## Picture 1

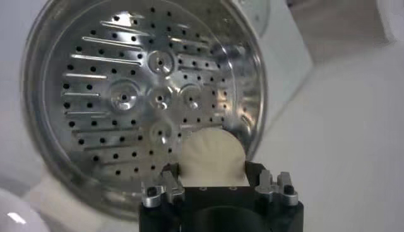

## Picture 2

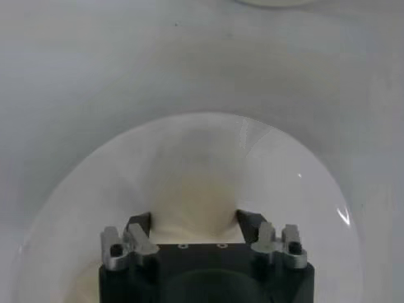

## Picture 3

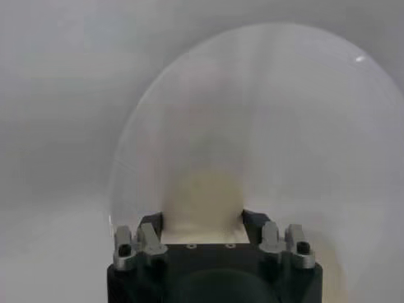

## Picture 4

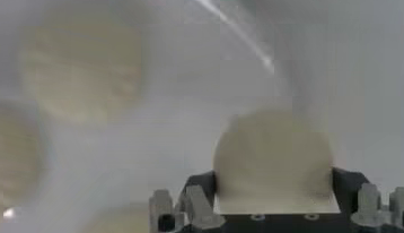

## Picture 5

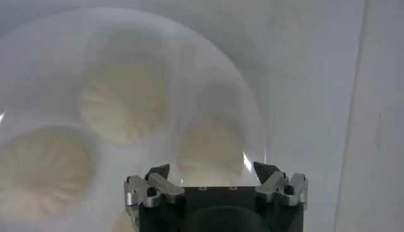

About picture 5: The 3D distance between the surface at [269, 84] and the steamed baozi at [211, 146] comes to 0.12 metres.
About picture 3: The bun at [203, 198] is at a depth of 0.23 metres.
